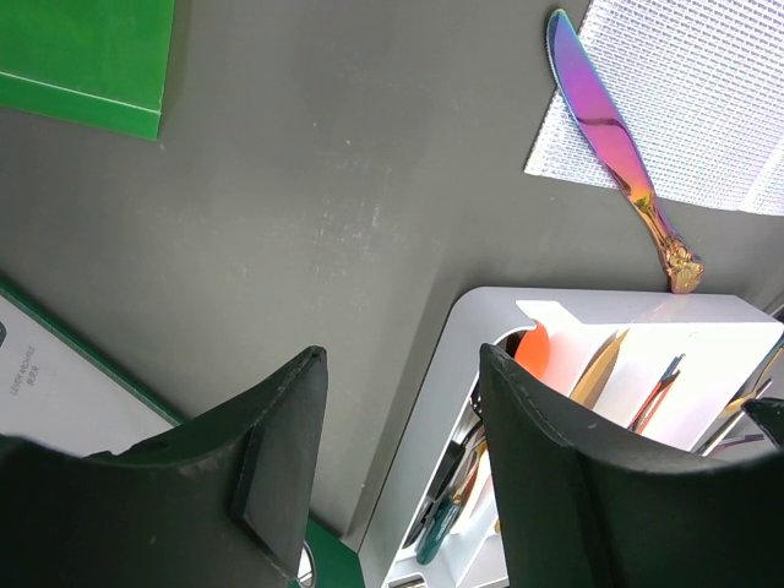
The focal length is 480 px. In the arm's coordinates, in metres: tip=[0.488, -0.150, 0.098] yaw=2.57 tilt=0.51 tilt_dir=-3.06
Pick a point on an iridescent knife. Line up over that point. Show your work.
Iridescent knife: pixel (597, 116)
Spot straight below the gripper: (331, 254)
Offset right in the image ~ 0.127 m
Offset up in the image ~ 0.047 m
Image right, in the arm's axes = (cos(yaw), sin(yaw)) = (cos(2.57), sin(2.57)) = (-0.841, 0.541)
Image up, in the arm's axes = (-sin(yaw), cos(yaw)) = (-0.541, -0.841)
Move = offset right * image right + offset up * image up = 0.127 * (-0.841, 0.541) + 0.047 * (-0.541, -0.841) = (-0.132, 0.029) m
New position = tip + move = (0.488, -0.150) + (-0.132, 0.029) = (0.356, -0.121) m
Distance to move = sqrt((-0.132)**2 + 0.029**2) = 0.135 m
Lined up already (within 0.02 m)? 0.135 >= 0.02, so no
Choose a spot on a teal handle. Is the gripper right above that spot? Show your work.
Teal handle: pixel (447, 513)
Spot straight below the gripper: (331, 254)
Offset right in the image ~ 0.065 m
Offset up in the image ~ -0.225 m
Image right, in the arm's axes = (cos(yaw), sin(yaw)) = (cos(2.57), sin(2.57)) = (-0.841, 0.541)
Image up, in the arm's axes = (-sin(yaw), cos(yaw)) = (-0.541, -0.841)
Move = offset right * image right + offset up * image up = 0.065 * (-0.841, 0.541) + (-0.225) * (-0.541, -0.841) = (0.067, 0.224) m
New position = tip + move = (0.488, -0.150) + (0.067, 0.224) = (0.555, 0.074) m
Distance to move = sqrt(0.067**2 + 0.224**2) = 0.234 m
Lined up (within 0.02 m)? 0.234 >= 0.02, so no
